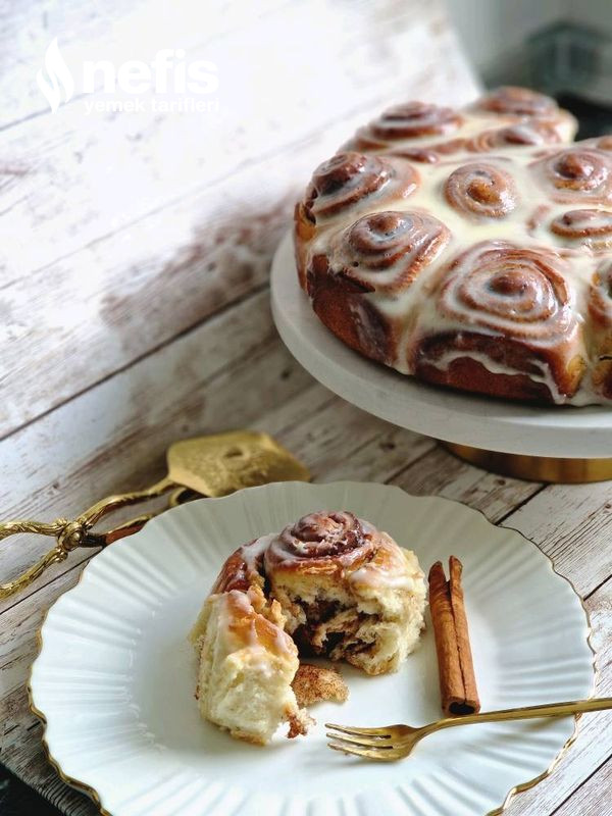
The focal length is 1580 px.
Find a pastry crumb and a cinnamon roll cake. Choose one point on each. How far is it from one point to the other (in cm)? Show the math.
Pastry crumb: pixel (318, 684), depth ≈ 61.6 cm
Cinnamon roll cake: pixel (302, 618), depth ≈ 62.6 cm
Difference across the image ≈ 2.5 cm
Depth difference = 62.6 − 61.6 = 1.0 cm
Straight-line distance = √(difference across the image² + depth difference²) = √(2.5² + 1.0²) = 2.7 cm
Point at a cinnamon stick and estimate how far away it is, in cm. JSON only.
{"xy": [452, 640], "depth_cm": 62.5}
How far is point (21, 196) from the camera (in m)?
0.72
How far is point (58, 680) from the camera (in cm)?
61.6
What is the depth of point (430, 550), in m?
0.68
